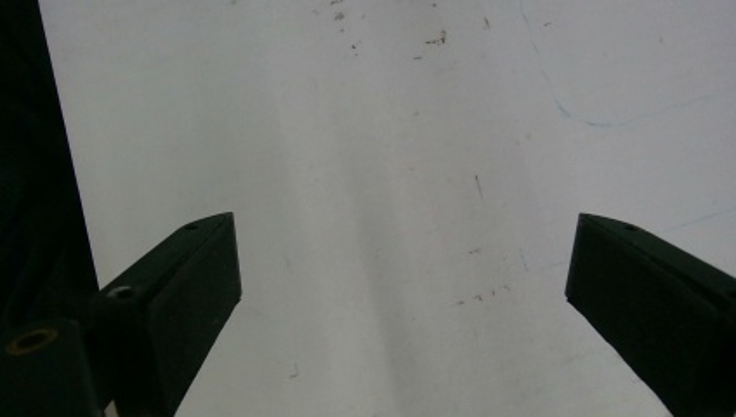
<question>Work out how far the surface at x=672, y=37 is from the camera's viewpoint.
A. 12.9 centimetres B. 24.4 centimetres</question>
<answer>B</answer>
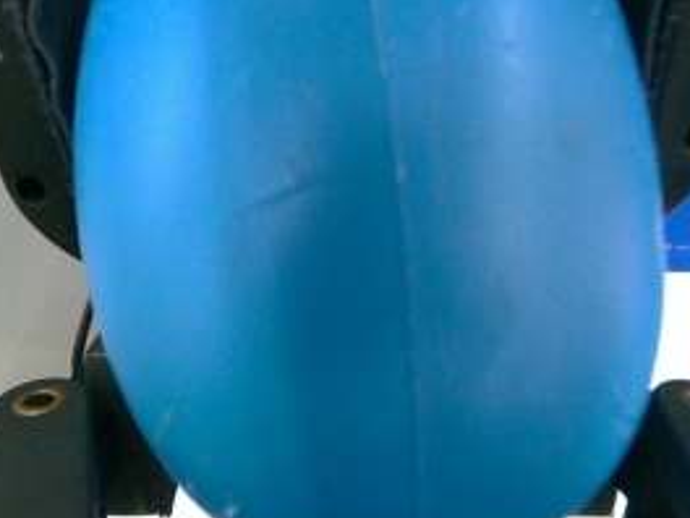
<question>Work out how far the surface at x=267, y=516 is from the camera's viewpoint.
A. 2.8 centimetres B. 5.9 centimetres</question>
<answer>B</answer>
